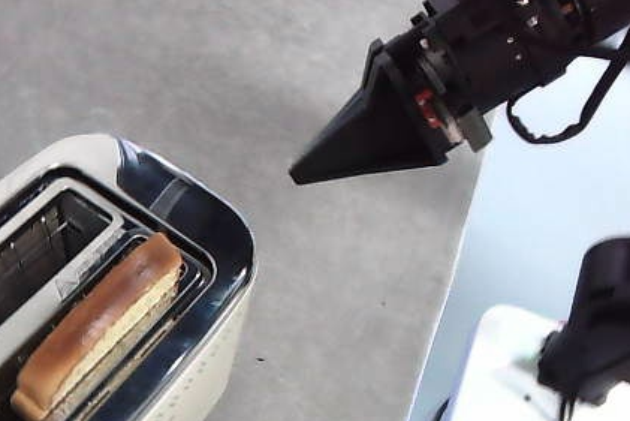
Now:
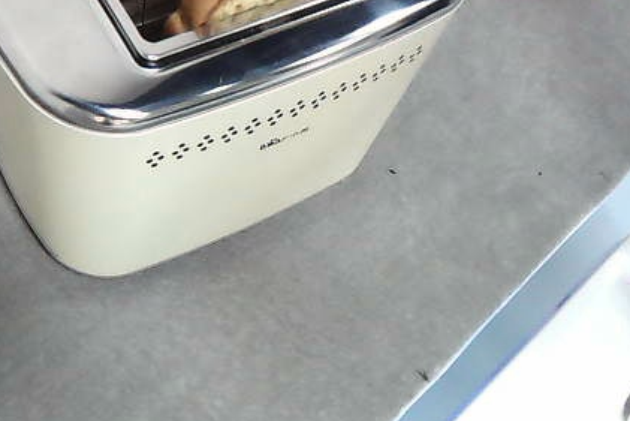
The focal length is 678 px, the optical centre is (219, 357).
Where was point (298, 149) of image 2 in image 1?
out of view
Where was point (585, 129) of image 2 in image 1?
[404, 245]
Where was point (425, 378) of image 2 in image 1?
out of view
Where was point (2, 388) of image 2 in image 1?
out of view
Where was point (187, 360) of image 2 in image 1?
out of view
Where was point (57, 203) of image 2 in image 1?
out of view
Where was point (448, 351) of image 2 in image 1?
out of view
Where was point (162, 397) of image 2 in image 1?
out of view
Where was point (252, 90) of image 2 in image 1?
out of view
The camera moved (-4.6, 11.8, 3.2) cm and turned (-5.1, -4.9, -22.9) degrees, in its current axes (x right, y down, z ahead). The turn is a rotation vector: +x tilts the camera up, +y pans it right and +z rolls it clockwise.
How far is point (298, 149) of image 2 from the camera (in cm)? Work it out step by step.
Match in image 1: out of view, so can't triangulate
Depth by eye ≈ 38.9 cm
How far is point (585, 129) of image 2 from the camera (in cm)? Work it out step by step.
Match in image 1: (404, 245)
Lens distortion: small
Corrected for the turn = (404, 245) rotated by (5.1, 4.9, 22.9) degrees = (512, 276)
Parallax in y = 276 - 129 = 147 px
Pixels from centre = 276 - 357 = -81 px
Depth = (focal length * move down - pixels from centre * move ahead) / parallax = (678 * 11.8 - (-81) * 3.2) / 147 = (8000.4 - (-259.2)) / 147 = 8259.6 / 147 = 56.2 cm
